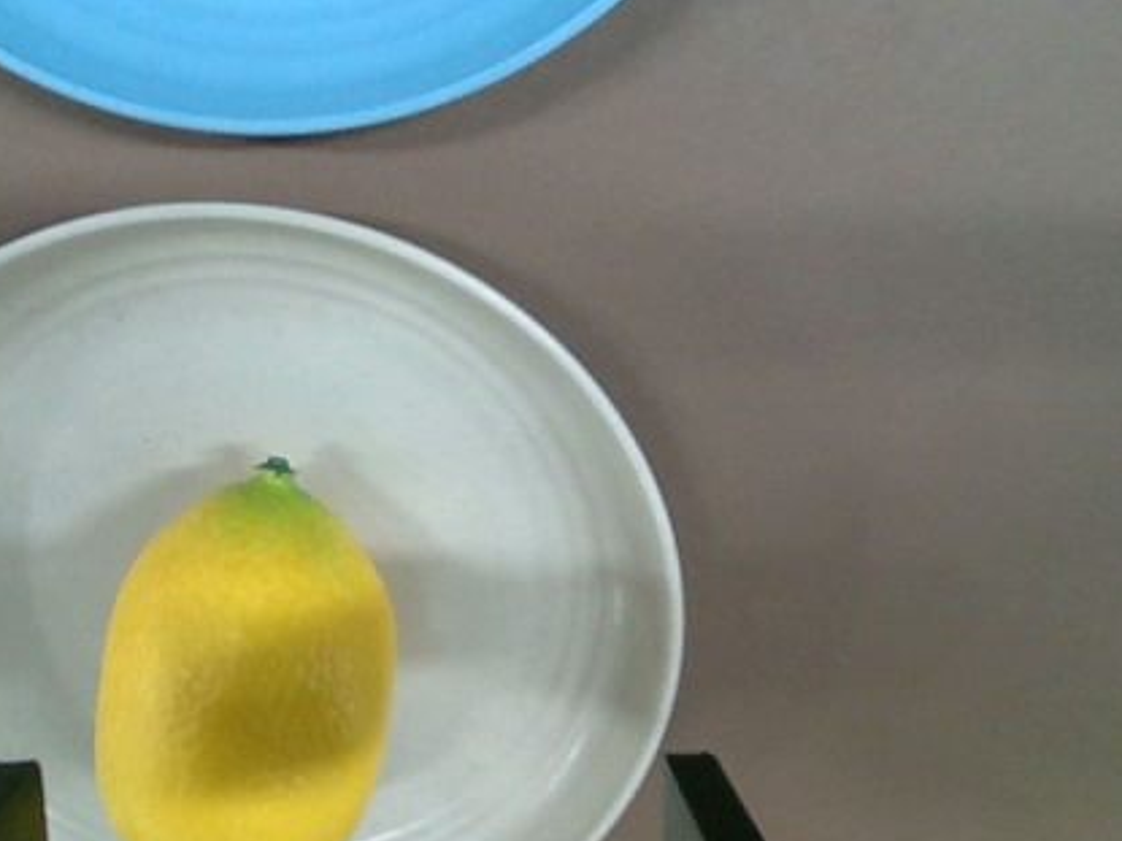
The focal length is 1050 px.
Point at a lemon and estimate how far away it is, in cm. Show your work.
Pixel: (247, 669)
Opposite edges: (103, 656), (390, 688)
Apparent size = sqrt((390 - 103)^2 + (688 - 656)^2) = 289 px
Physical size ≈ 5.5 cm
Distance = focal length * physical size / apparent size = 1050 * 5.5 / 289 = 20.0 cm
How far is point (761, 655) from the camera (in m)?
0.26
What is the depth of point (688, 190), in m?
0.22
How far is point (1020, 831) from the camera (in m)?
0.27
